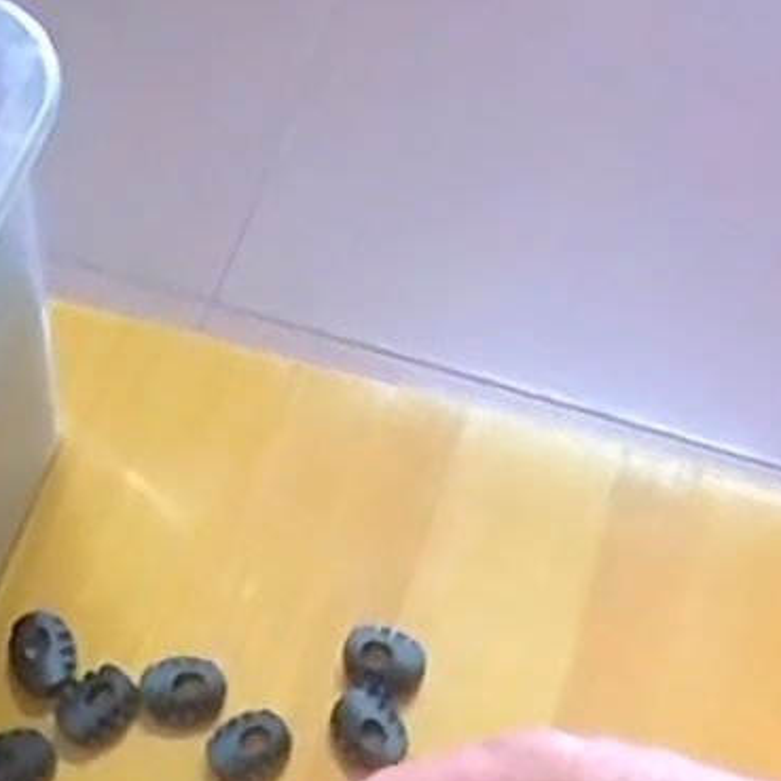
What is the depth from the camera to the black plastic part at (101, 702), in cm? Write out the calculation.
Edges: (98, 667), (97, 749)
Real span across the view ≈ 2.2 cm
Span in pixels = √((98 − 97)² + (749 − 667)²) = 82 px
Focal length ≈ 1430 px
Depth = focal length × real span / span in pixels = 1430 × 2.2 / 82 = 38.4 cm
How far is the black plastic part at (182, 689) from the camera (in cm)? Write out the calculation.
Edges: (138, 693), (226, 693)
Real span across the view ≈ 2.3 cm
Span in pixels = 226 − 138 = 88 px
Depth = focal length × real span / span in pixels = 1430 × 2.3 / 88 = 37.4 cm
